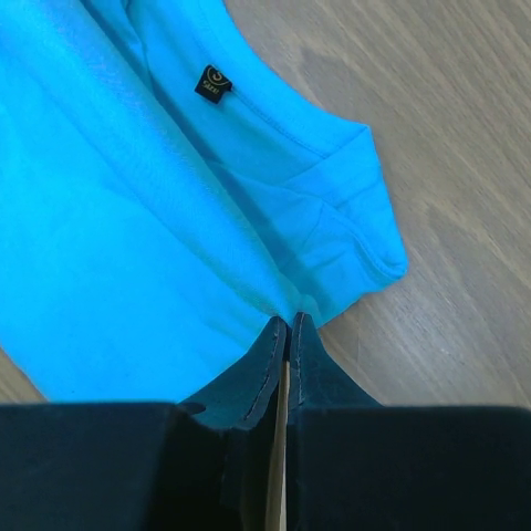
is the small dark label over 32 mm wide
No
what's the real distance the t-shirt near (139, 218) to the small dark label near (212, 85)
80 mm
